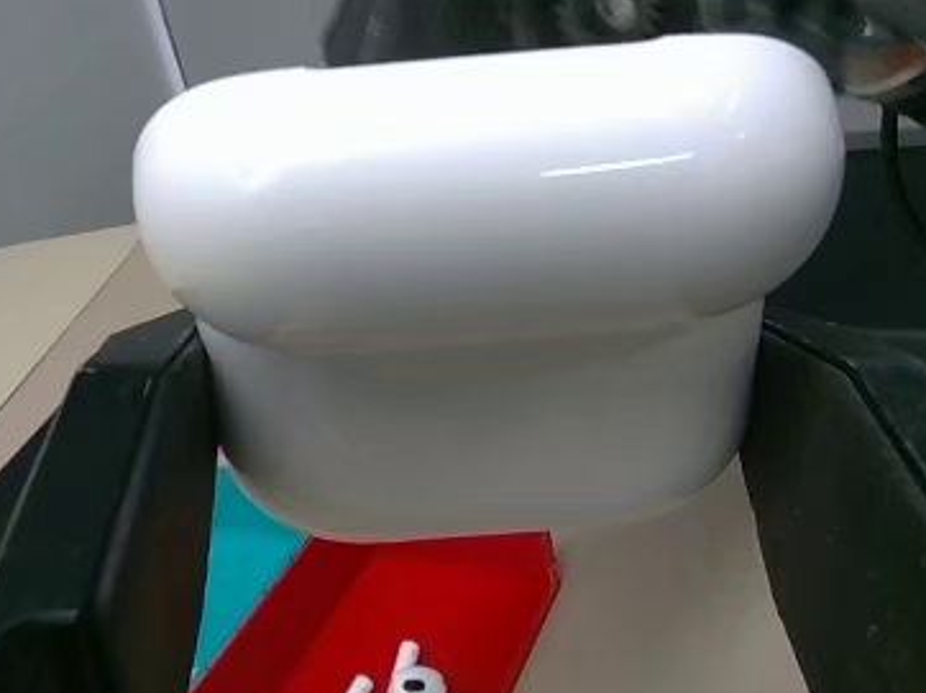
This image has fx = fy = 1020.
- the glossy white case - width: 4.5 cm
